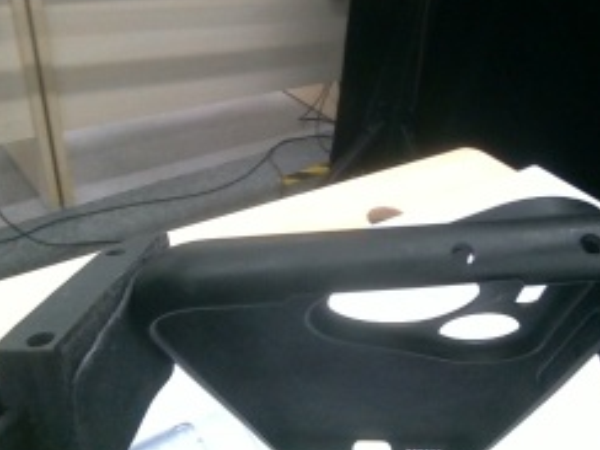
point 367,25 depth value: 56 in
point 579,138 depth value: 48 in
point 279,244 depth value: 3 in
point 301,406 depth value: 4 in
point 591,345 depth value: 3 in
point 333,254 depth value: 3 in
